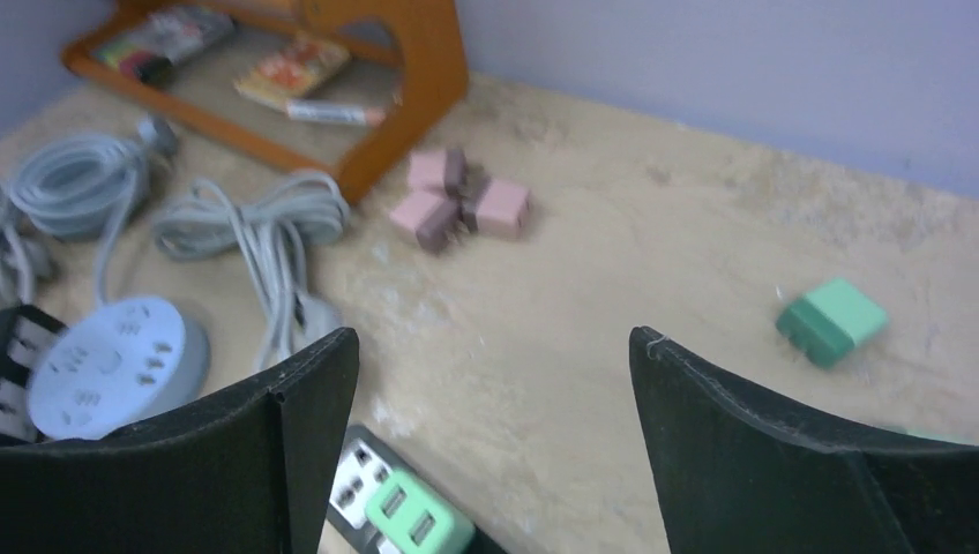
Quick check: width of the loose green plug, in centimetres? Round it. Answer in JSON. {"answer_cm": 5}
